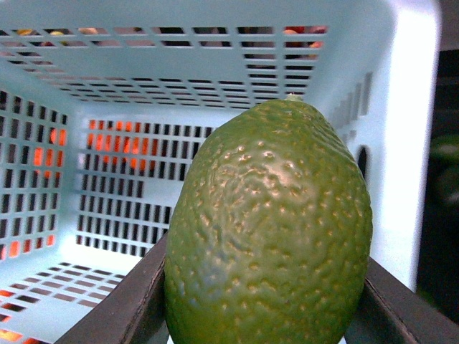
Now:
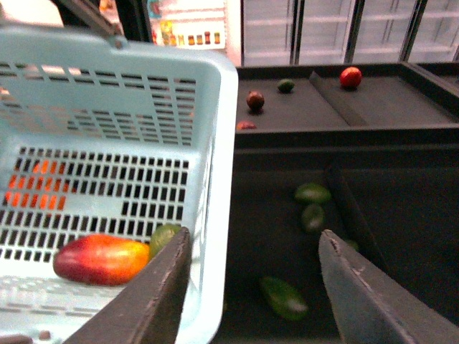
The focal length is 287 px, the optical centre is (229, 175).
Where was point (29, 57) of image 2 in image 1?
[58, 16]
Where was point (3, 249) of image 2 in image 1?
[91, 238]
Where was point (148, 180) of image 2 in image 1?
hidden
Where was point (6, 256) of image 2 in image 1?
[95, 245]
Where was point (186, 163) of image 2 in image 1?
hidden
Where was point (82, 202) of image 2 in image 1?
[162, 188]
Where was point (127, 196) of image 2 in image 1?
hidden
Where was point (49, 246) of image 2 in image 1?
[134, 235]
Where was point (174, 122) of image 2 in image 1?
[277, 87]
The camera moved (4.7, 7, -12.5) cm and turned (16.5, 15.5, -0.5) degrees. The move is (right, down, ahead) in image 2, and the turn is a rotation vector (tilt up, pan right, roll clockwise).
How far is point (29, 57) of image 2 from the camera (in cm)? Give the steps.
Same point in image 1: (58, 16)
Lens distortion: small
With the camera's turn undone = (58, 16) rotated by (-16.5, -15.5, 0.5) degrees = (-37, 88)
Disparity in x = -37 - 29 = -66 px
Pixels from centre = -37 - 229 = -266 px
Depth = (focal length * move right - pixels from centre * move ahead) / disparity = (287 * 4.7 - (-266) * (-12.5)) / (-66) = (1348.9 - 3325) / (-66) = -1976.1 / (-66) = 29.9 cm
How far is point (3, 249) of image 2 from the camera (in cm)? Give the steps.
Same point in image 1: (91, 238)
Lens distortion: small
With the camera's turn undone = (91, 238) rotated by (-16.5, -15.5, 0.5) degrees = (-53, 357)
Disparity in y = 357 - 249 = 108 px
Pixels from centre = 357 - 175 = 182 px
Depth = (focal length * move down - pixels from centre * move ahead) / disparity = (287 * 7 - 182 * (-12.5)) / 108 = (2009 - (-2275)) / 108 = 4284 / 108 = 39.7 cm
